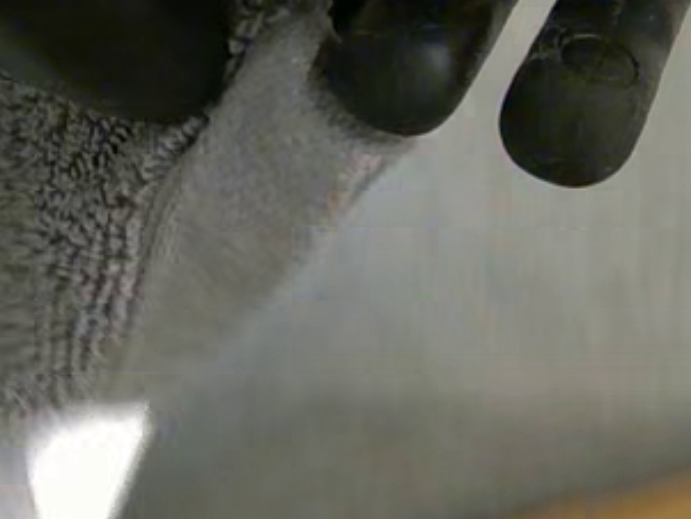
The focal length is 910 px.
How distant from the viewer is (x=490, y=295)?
0.791 metres

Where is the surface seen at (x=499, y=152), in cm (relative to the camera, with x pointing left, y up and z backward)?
(-11.9, 8.4, -71.4)

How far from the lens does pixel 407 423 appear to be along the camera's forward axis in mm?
887

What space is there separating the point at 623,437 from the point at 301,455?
30.6cm

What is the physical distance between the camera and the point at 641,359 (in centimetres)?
80.4

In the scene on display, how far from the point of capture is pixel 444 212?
75.1 centimetres

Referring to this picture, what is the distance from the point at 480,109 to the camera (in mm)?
692

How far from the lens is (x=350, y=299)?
32.11 inches

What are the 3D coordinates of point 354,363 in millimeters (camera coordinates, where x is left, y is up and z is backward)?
(-7, -96, -857)

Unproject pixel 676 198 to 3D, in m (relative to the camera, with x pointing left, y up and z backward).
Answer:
(-0.254, 0.048, -0.714)

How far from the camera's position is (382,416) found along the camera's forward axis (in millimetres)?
890

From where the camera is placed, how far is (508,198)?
2.415ft

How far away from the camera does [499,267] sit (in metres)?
0.774
